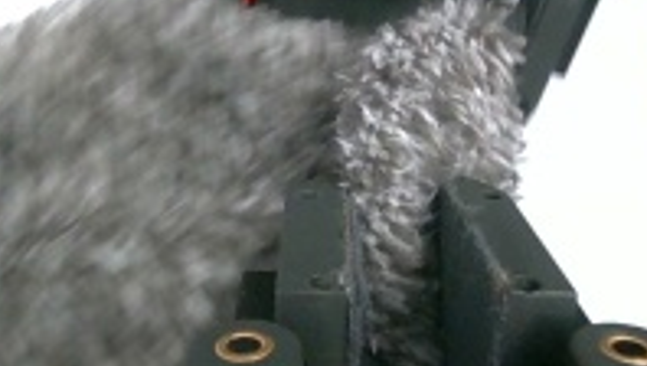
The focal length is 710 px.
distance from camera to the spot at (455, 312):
90mm.
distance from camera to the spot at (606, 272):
175mm.
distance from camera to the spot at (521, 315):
75mm.
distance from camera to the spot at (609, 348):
70mm.
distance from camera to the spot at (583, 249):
176mm.
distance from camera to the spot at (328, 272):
80mm.
